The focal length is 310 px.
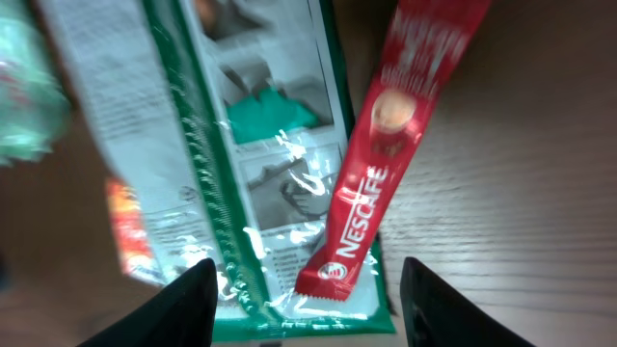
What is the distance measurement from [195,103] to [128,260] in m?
0.12

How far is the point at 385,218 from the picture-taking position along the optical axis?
0.544 feet

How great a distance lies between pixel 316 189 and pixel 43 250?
303 mm

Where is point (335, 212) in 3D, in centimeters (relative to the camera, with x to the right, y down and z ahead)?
(1.5, 1.9, 15.0)

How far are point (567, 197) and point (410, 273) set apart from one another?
0.298 feet

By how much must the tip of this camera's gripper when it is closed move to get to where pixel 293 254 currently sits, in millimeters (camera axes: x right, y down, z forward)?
(-6, 10, 76)

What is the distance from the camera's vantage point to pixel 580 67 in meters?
0.12

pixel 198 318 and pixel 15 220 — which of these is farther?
pixel 15 220

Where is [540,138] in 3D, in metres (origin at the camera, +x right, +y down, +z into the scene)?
(0.097, -0.014, 0.128)

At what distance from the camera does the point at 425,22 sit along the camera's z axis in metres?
0.12

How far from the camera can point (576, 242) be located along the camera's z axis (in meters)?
0.14

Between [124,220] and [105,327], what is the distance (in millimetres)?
197

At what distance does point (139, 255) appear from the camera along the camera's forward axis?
0.20m

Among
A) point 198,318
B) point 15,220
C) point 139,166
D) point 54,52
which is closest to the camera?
point 198,318

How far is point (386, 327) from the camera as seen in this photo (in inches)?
7.12

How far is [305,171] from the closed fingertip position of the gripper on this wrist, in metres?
0.07

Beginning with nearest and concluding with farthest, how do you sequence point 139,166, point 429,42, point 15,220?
1. point 429,42
2. point 139,166
3. point 15,220

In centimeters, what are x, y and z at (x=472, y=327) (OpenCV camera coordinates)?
(3.4, 3.1, 6.3)

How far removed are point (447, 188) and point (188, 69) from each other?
135 mm

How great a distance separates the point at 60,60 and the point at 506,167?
26.7 cm

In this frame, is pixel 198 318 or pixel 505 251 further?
pixel 505 251

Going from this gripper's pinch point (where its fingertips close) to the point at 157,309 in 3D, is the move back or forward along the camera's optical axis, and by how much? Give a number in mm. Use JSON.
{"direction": "back", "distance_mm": 26}

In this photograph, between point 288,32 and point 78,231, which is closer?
point 288,32

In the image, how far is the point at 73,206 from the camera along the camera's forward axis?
0.845 feet

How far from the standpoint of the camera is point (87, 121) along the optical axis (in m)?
0.21

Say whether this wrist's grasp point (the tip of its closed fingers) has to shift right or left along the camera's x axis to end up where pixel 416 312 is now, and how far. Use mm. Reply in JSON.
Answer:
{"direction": "right", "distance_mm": 32}

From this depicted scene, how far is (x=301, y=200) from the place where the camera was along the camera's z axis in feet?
0.53
